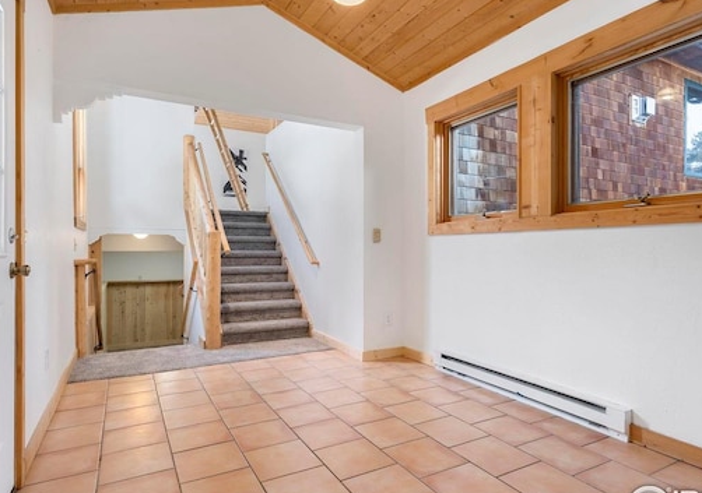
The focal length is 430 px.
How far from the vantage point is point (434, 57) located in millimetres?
3380

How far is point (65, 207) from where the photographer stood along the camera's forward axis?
3.17 m

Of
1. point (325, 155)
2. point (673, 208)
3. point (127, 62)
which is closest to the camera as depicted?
point (673, 208)

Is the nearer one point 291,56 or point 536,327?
point 536,327

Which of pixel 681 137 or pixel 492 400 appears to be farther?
pixel 492 400

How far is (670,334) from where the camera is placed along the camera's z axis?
6.72ft

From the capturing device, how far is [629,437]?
2166 mm

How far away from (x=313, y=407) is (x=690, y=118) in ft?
8.40

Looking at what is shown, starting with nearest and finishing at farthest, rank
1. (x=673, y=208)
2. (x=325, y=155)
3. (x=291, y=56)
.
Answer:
(x=673, y=208), (x=291, y=56), (x=325, y=155)

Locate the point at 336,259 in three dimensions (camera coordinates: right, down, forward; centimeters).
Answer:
(-15, 13, 429)

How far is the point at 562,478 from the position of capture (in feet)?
5.98

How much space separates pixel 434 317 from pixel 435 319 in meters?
0.02

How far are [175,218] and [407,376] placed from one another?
4565 millimetres

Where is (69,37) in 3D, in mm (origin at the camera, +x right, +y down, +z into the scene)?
(-1779, -1320, 2740)

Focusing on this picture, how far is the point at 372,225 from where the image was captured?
12.4 feet

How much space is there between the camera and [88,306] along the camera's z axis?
15.1ft

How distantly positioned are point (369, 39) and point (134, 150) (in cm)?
426

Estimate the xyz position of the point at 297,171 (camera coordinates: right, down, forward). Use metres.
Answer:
(-0.68, -0.95, 5.43)

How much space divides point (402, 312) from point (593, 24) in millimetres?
2523

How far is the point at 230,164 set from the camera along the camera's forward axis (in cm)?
663

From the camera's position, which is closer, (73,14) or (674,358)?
(674,358)

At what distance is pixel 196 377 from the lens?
3274 millimetres

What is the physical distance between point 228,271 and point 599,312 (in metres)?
3.96
